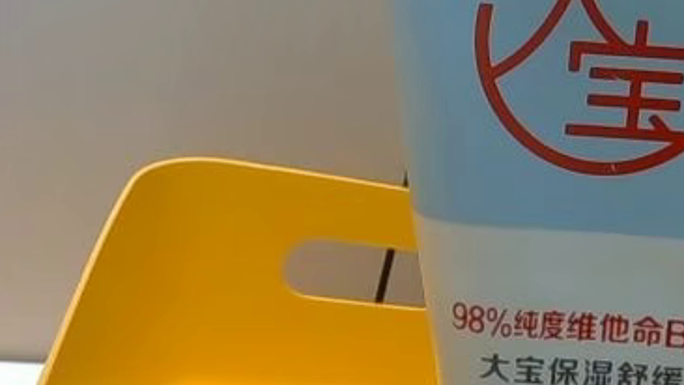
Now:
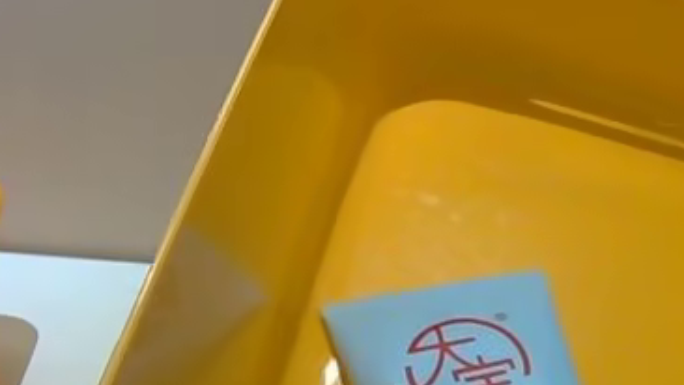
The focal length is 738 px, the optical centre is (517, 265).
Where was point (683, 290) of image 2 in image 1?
out of view
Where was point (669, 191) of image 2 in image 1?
hidden
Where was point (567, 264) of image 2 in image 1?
hidden
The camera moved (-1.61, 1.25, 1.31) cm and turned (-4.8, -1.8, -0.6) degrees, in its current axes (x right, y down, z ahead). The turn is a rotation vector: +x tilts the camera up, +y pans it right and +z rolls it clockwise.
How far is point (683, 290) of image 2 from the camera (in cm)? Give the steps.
In image 1: out of view, so can't triangulate
Depth by eye ≈ 25.7 cm
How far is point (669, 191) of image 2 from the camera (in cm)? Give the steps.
In image 1: hidden, so can't triangulate
Depth by eye ≈ 28.1 cm
